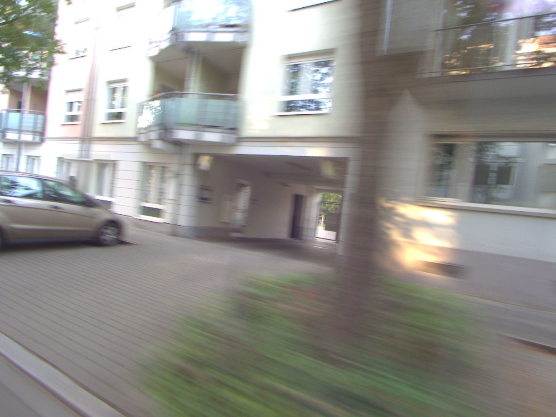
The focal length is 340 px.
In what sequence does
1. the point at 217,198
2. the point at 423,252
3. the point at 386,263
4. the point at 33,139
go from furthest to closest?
the point at 33,139
the point at 217,198
the point at 423,252
the point at 386,263

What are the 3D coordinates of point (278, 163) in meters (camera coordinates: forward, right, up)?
(12.24, 0.02, 1.52)

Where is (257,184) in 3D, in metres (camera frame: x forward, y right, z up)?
(14.89, -0.89, 0.99)

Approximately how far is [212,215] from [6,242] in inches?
263

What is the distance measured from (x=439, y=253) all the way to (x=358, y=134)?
238 inches

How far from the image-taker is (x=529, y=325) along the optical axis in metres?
5.38

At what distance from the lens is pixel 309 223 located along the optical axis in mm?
19929

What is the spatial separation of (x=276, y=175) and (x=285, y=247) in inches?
158

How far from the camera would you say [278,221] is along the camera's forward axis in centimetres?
1679

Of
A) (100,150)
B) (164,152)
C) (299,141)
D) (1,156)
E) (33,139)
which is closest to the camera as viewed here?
(299,141)

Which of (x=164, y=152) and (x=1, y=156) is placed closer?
(x=164, y=152)

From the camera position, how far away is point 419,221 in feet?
24.7

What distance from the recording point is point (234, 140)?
1007 cm

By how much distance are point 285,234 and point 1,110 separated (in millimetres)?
16702

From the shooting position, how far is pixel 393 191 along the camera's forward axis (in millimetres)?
2131

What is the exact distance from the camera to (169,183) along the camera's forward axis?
11.5 meters

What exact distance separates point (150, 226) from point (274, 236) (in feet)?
21.3

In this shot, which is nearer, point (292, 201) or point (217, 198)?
point (217, 198)

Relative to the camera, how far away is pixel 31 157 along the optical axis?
54.7 feet

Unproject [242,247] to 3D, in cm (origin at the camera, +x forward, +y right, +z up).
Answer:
(1048, -110, -116)

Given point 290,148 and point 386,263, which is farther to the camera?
point 290,148

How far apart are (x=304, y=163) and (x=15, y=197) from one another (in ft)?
25.5

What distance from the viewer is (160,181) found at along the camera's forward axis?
11998mm
